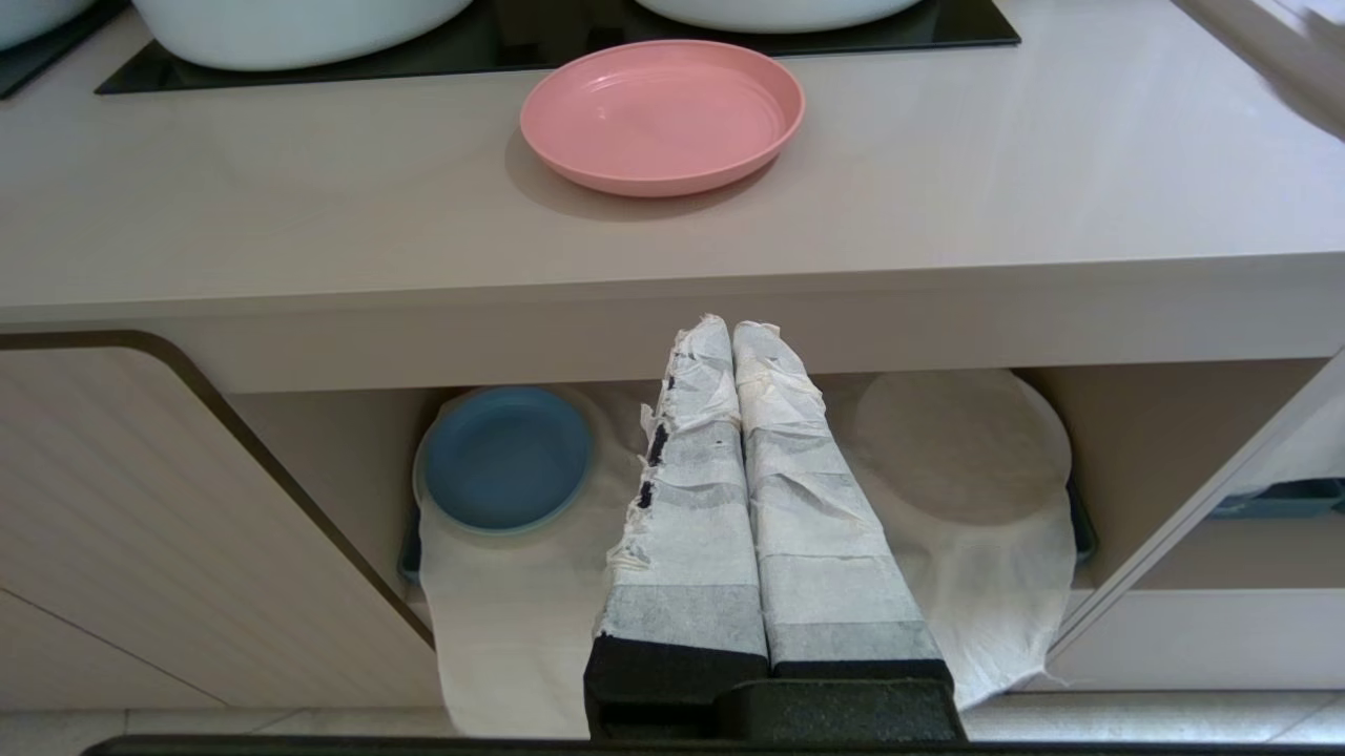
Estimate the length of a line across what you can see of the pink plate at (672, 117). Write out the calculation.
Physical span ≈ 19.8 cm
Opposite edges: (521, 128), (803, 109)
Span in pixels = √((803 - 521)² + (128 - 109)²) = 283 px
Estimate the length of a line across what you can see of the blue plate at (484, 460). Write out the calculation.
Physical span ≈ 19.9 cm
Opposite edges: (425, 460), (590, 460)
Span in pixels = 590 - 425 = 165 px
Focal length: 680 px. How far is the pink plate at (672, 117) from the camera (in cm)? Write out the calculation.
Distance from the camera = focal length · physical span / span in pixels = 680 · 19.8 / 283 = 47.6 cm
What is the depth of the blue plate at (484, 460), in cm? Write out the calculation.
Distance from the camera = focal length · physical span / span in pixels = 680 · 19.9 / 165 = 82.0 cm
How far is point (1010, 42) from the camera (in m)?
0.571
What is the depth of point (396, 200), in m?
0.469
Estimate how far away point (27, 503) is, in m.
0.608
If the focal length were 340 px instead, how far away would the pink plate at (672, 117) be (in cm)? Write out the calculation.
Distance from the camera = focal length · physical span / span in pixels = 340 · 19.8 / 283 = 23.8 cm
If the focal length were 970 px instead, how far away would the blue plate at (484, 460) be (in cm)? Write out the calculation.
Distance from the camera = focal length · physical span / span in pixels = 970 · 19.9 / 165 = 117.0 cm
